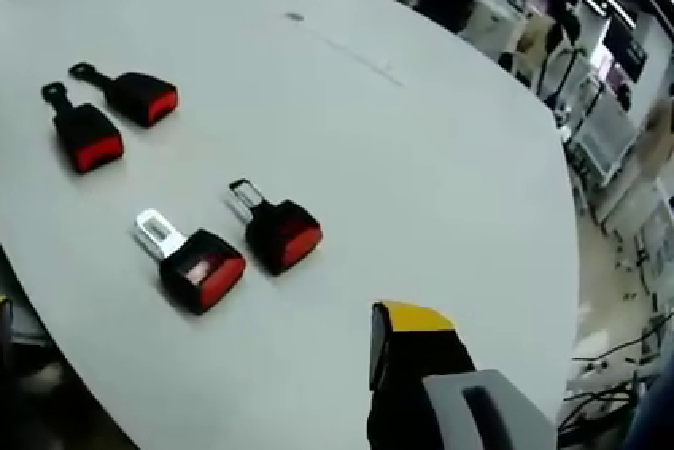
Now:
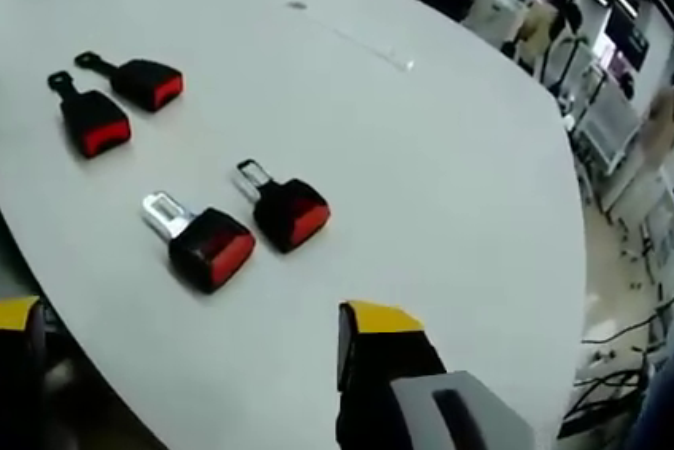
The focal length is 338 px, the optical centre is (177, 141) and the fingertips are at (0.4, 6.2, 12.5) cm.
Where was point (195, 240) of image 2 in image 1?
[186, 262]
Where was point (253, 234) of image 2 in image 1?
[244, 256]
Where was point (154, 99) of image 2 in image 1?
[148, 114]
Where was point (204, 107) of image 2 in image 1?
[198, 121]
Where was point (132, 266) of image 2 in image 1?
[123, 285]
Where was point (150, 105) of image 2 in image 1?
[144, 120]
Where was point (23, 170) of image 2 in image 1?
[15, 186]
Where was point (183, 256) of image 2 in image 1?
[173, 278]
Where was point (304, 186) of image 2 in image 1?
[297, 208]
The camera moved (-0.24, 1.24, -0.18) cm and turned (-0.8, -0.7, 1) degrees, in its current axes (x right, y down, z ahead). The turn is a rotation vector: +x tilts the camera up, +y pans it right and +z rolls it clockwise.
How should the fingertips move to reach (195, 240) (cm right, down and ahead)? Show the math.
Same point in image 1: (186, 262)
Lens distortion: too large to triangulate
Estimated depth ≈ 22.9 cm
Right of the camera ≈ 1.3 cm
Down from the camera ≈ 6.9 cm
Offset = (right, down, depth) - fingertips = (1.3, 6.9, 22.9) - (0.4, 6.2, 12.5) = (0.9, 0.7, 10.4) cm
If I closed now, would that point be between the fingertips? no
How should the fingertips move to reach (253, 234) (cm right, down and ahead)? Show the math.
Same point in image 1: (244, 256)
Lens distortion: too large to triangulate
Estimated depth ≈ 26.1 cm
Right of the camera ≈ 6.2 cm
Down from the camera ≈ 7.5 cm
Offset = (right, down, depth) - fingertips = (6.2, 7.5, 26.1) - (0.4, 6.2, 12.5) = (5.8, 1.3, 13.6) cm
If I closed now, would that point be between the fingertips? no
